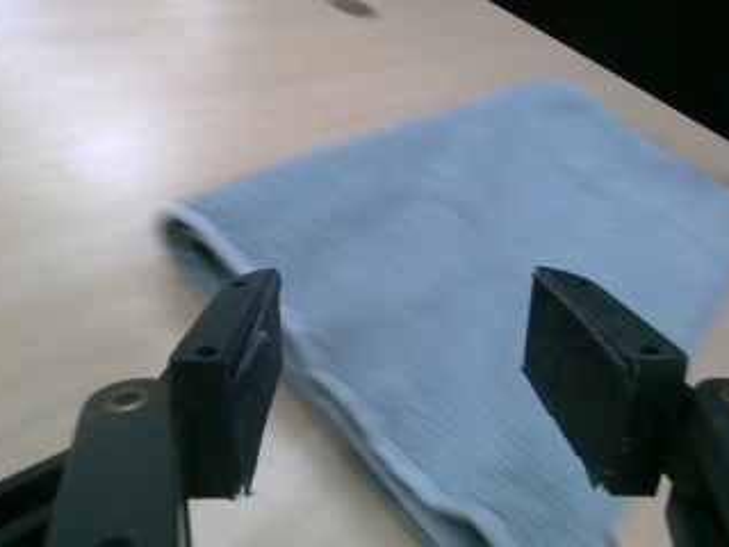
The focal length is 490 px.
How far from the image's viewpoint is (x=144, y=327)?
191mm

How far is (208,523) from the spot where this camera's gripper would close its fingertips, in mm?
100

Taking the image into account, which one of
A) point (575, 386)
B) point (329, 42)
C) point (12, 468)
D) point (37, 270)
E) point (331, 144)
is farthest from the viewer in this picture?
point (329, 42)

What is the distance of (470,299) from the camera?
251 millimetres

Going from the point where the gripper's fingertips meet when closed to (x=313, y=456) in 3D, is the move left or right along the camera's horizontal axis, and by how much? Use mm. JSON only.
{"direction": "left", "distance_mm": 27}

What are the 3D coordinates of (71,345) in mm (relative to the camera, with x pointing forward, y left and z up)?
(178, 107, -26)

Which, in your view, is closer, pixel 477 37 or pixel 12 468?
pixel 12 468

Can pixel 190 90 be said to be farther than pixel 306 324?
Yes

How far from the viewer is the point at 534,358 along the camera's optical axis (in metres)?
0.099

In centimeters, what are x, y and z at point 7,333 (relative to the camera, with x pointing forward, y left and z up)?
(17.4, 12.8, -2.2)

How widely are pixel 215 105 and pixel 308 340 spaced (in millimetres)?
180

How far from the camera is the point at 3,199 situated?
212 mm

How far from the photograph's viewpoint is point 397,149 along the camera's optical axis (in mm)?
322

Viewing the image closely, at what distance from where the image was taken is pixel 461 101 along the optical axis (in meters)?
0.409

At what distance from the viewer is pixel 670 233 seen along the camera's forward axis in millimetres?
352

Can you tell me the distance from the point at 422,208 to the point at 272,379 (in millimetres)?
213

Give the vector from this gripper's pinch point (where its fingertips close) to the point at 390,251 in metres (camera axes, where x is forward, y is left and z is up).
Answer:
(0.146, -0.005, 0.018)

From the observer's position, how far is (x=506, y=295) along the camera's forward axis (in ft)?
0.856

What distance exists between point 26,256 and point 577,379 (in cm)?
20.9

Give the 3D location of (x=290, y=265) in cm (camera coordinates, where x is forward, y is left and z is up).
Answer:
(23.3, 3.5, 0.4)

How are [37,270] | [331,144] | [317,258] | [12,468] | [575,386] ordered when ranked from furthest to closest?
[331,144] → [317,258] → [37,270] → [12,468] → [575,386]

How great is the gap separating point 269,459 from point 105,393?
0.116 m

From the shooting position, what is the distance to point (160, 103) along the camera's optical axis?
11.46 inches

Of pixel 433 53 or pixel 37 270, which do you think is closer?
pixel 37 270

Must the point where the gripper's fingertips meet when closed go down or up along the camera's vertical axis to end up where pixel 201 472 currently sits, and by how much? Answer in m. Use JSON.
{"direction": "down", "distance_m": 0.023}

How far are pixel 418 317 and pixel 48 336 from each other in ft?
0.496

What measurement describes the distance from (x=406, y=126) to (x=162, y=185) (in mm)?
172
